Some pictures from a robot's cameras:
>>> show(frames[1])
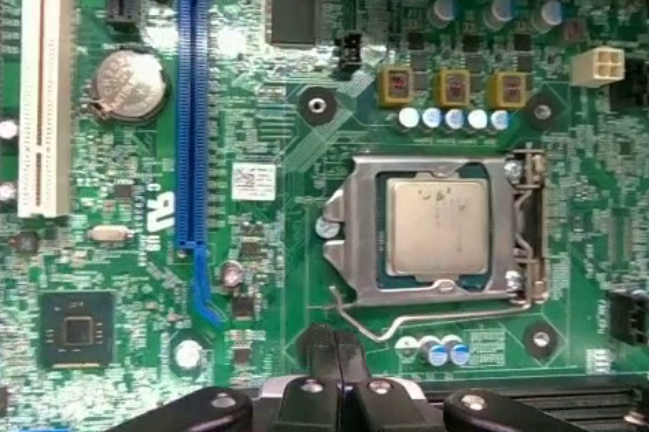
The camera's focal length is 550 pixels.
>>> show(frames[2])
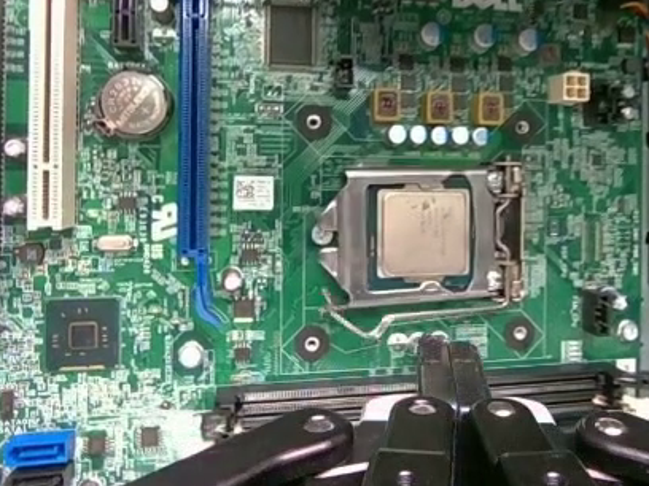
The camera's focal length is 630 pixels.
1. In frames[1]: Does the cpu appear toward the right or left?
Right
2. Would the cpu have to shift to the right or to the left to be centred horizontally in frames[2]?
Left
